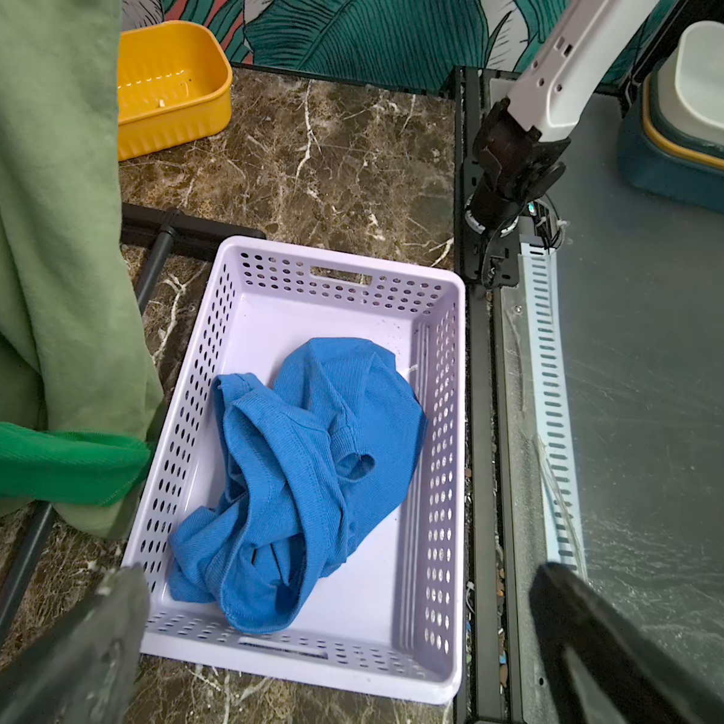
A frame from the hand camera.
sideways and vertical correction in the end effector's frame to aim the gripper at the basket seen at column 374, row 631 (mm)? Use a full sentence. In the gripper frame, pointing the fingers straight at the basket seen at column 374, row 631 calls for a shift of 36 millimetres right and 286 millimetres down.
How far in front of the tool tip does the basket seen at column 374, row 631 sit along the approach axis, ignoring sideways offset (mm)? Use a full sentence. Counting only the direction the gripper points, the basket seen at column 374, row 631 is ahead of the jaw tips by 156 millimetres.
